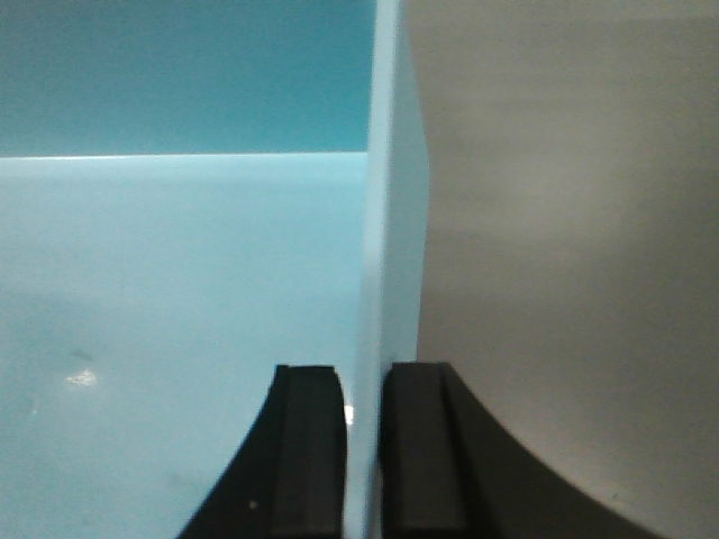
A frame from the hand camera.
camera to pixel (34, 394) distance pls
~22.6 centimeters

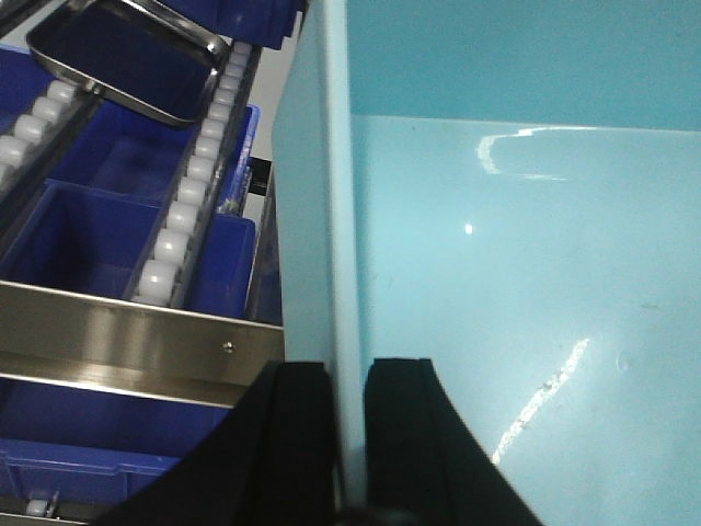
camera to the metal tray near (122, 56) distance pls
~62.4 centimeters

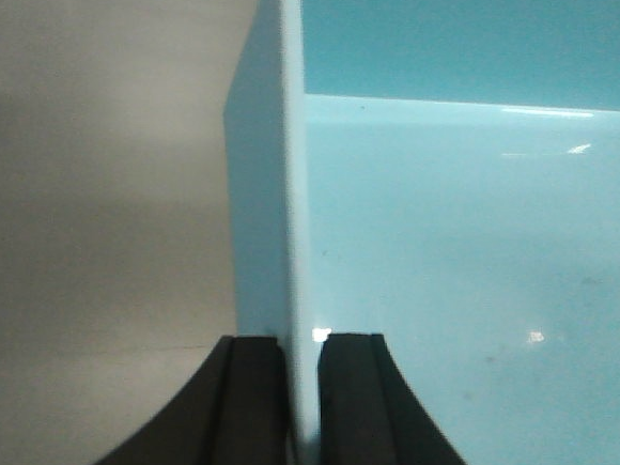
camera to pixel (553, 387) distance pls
~21.7 centimeters

